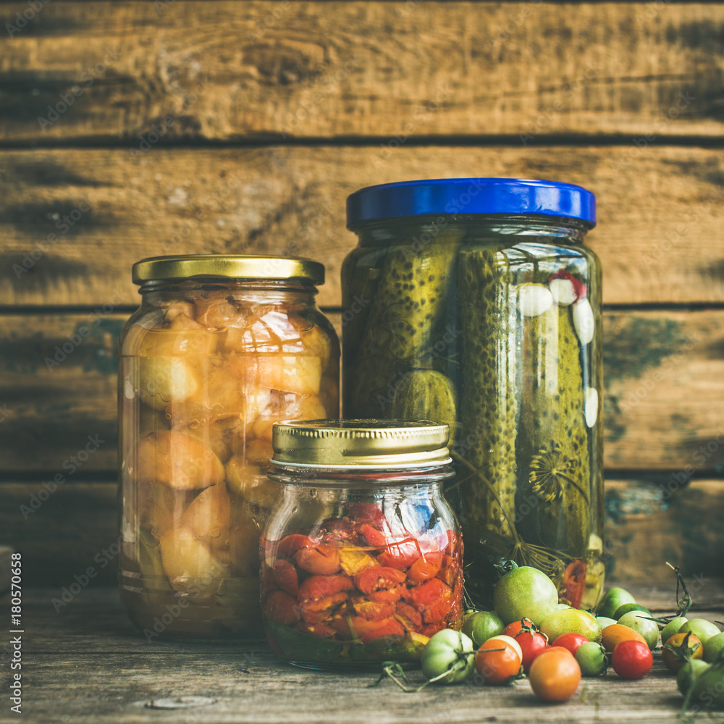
Is the spot at pixel (27, 126) farther from the camera than the blue metal lid at pixel (470, 200)? Yes
Is the small jar of dried tomato at pixel (358, 544) farther from the camera than the spot at pixel (52, 35)? No
Distance of the pickled cucumber at pixel (488, 390) from camera < 20 cm? No
If you measured straight from the jar with gold lid at pixel (211, 429) to the blue metal lid at pixel (470, 200) with a ruler, what would you get? Tell me briefly. Approximately 14.4 cm.
i need the depth for the tall jar of pickled cucumbers at pixel (490, 360)
Tell me briefly. 44.8 cm or so.
Would the spot at pixel (394, 26) be more than 140 cm from the camera in this shot? No
Which of these two is further from the camera: the jar with gold lid at pixel (211, 429), the spot at pixel (67, 400)? Tell me briefly. The spot at pixel (67, 400) is the more distant one.
Quick check: how far is the tall jar of pickled cucumbers at pixel (490, 360) from the pickled cucumber at pixel (488, 390)? Tell me briefly. Looks like 1.2 cm.
